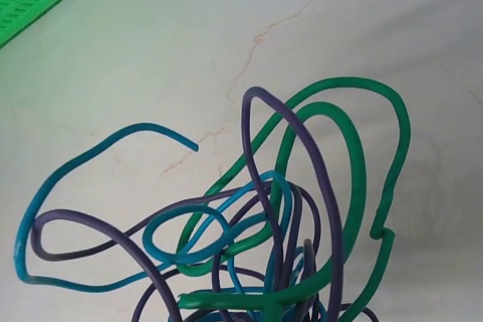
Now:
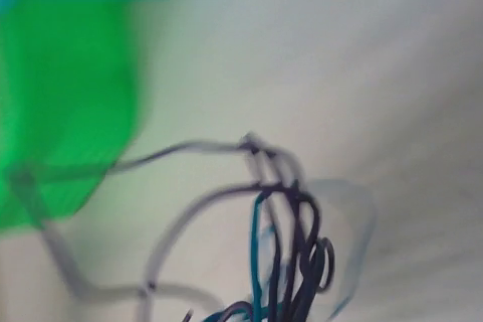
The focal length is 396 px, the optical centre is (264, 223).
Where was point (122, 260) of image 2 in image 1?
[26, 155]
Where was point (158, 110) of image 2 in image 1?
out of view
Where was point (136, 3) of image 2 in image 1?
out of view
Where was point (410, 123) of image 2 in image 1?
[462, 34]
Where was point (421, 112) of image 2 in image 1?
[478, 23]
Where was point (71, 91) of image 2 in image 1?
out of view
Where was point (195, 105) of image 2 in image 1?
out of view
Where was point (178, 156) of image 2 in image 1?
[138, 32]
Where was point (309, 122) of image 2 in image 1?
[337, 15]
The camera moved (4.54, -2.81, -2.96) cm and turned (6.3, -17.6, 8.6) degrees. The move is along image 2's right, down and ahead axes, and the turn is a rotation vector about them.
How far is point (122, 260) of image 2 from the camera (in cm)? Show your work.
Same point in image 1: (26, 155)
Lens distortion: small
With the camera's turn undone = (26, 155) rotated by (-6.3, 17.6, -8.6) degrees = (167, 228)
Disparity in x = 167 - 122 = 45 px
Pixels from centre = 167 - 264 = -97 px
Depth = (focal length * move right - pixels from centre * move ahead) / disparity = (396 * 4.54 - (-97) * (-2.96)) / 45 = (1797.84 - 287.12) / 45 = 1510.72 / 45 = 33.6 cm
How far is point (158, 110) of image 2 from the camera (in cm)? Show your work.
Same point in image 1: out of view, so can't triangulate
Estimated depth: about 28.1 cm
